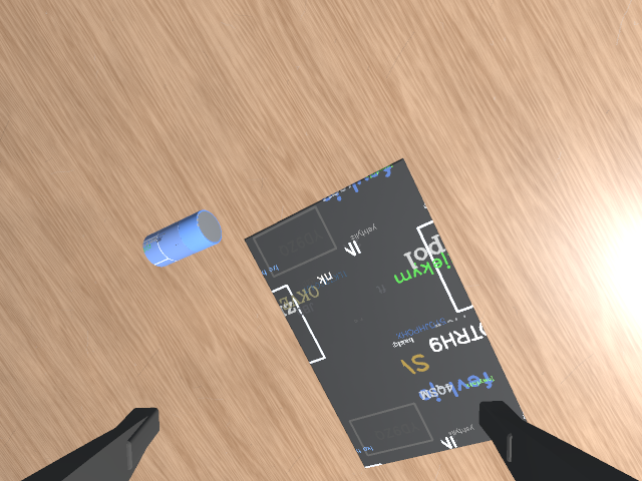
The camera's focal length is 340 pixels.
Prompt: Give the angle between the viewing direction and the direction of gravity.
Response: 19°

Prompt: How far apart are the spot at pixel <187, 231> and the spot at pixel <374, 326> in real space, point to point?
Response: 5.5in

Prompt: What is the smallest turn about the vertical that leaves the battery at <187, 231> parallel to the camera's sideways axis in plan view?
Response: 24°

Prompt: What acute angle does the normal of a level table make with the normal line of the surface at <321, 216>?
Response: 0°

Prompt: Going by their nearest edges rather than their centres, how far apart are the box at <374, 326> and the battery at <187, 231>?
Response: 1.7in

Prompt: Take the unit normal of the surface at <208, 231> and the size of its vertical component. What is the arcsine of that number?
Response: 1°

